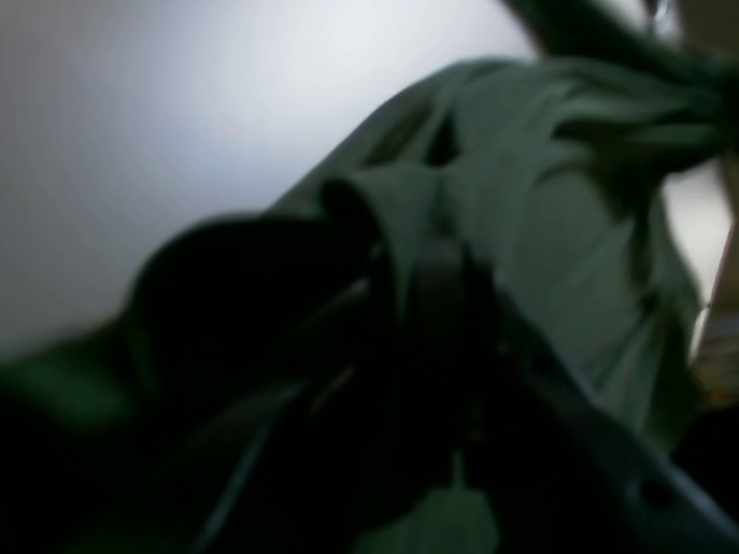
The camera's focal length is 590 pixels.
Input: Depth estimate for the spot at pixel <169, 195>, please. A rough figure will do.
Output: 6 in.
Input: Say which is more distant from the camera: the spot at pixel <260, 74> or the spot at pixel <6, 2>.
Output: The spot at pixel <260, 74>.
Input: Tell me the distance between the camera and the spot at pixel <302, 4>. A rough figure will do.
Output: 8 in.
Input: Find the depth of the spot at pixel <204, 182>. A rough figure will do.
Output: 6 in.
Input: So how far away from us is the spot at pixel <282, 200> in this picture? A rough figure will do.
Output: 7 in.
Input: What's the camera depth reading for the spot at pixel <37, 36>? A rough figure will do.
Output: 5 in.
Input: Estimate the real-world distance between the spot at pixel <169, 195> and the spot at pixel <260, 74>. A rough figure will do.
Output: 2 in.
